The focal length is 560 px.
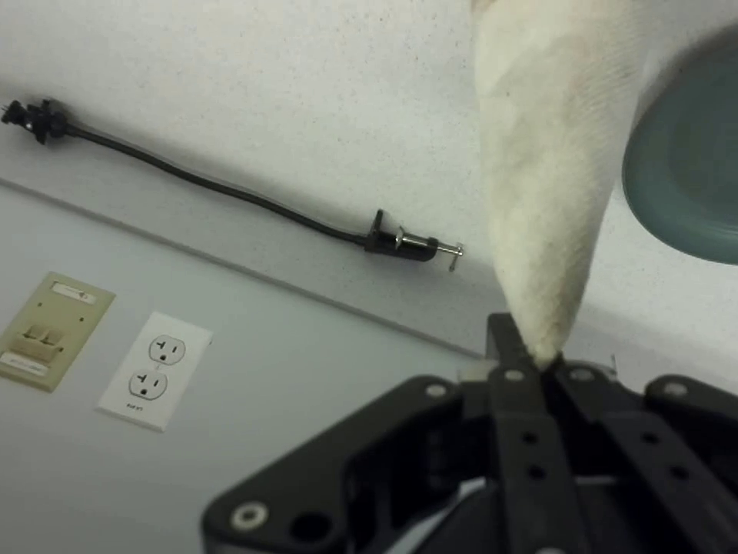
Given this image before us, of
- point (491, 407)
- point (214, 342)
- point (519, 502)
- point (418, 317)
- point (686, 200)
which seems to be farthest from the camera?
point (418, 317)

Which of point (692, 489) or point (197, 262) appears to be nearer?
point (692, 489)

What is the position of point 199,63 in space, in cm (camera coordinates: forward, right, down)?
(57.5, -16.7, -21.2)

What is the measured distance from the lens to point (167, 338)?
0.60m

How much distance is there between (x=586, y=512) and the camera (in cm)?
8.4

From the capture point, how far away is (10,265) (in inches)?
23.82

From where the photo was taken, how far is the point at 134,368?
1.883ft

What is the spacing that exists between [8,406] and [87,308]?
112mm

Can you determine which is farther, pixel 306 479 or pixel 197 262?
pixel 197 262

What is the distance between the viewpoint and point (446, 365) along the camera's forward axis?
25.30 inches

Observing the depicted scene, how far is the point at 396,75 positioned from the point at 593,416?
0.46m

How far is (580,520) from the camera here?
0.07m

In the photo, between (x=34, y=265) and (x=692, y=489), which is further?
(x=34, y=265)

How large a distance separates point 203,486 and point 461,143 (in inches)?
15.93

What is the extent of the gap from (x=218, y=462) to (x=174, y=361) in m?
0.11

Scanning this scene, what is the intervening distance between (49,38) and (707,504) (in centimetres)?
70.8

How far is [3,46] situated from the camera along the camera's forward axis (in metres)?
0.64

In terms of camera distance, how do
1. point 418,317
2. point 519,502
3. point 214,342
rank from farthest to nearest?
point 418,317 > point 214,342 > point 519,502

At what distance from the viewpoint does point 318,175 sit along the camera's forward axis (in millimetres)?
650

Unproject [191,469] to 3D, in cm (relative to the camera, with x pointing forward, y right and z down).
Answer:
(53.5, -16.3, 17.9)

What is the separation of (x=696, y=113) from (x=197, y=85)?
472 millimetres

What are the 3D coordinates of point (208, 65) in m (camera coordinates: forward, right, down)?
(0.573, -0.158, -0.210)

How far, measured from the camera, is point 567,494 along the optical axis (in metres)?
0.08
